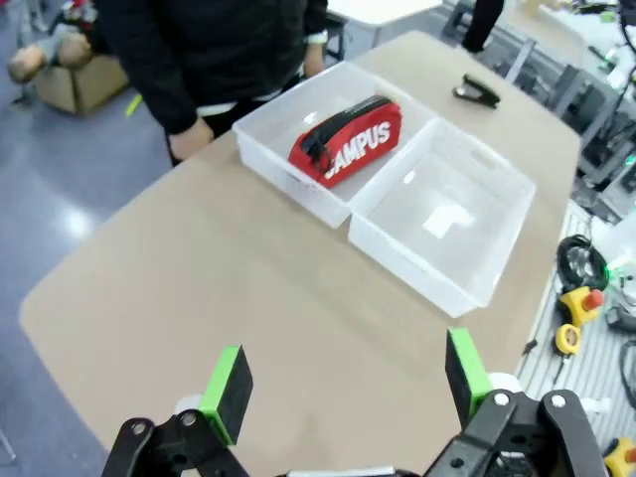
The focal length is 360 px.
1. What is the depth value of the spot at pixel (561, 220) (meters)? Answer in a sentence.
The camera is 0.630 m from the spot at pixel (561, 220).
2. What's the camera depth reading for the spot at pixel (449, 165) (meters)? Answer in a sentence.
It's about 0.633 m away.
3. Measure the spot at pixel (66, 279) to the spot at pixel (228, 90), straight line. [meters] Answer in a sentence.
I'd say 0.473 m.
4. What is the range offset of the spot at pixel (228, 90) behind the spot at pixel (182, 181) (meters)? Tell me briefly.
Close to 0.143 m.
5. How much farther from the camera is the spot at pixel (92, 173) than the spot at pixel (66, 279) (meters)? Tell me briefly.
Roughly 1.186 m.
